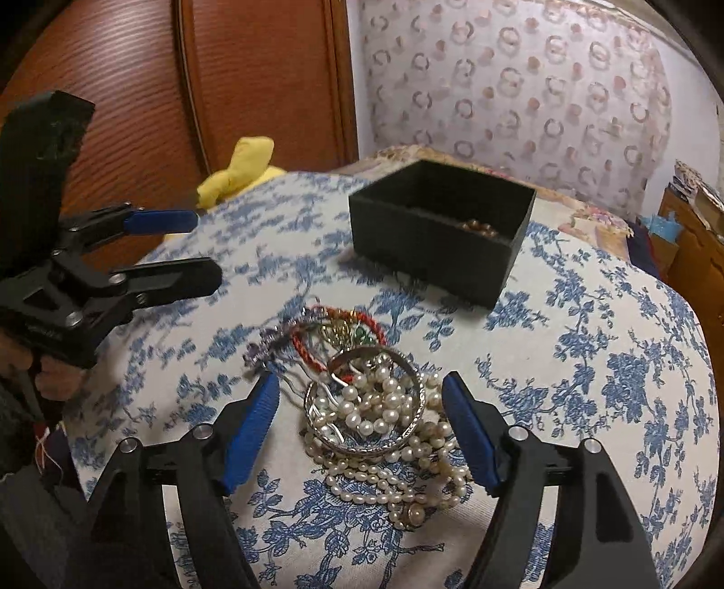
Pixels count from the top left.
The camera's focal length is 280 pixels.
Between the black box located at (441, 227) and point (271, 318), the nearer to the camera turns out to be the black box located at (441, 227).
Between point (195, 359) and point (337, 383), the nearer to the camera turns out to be point (337, 383).
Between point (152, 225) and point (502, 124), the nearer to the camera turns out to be point (152, 225).
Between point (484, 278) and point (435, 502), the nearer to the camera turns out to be point (435, 502).
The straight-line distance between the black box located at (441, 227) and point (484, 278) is 45 millimetres.
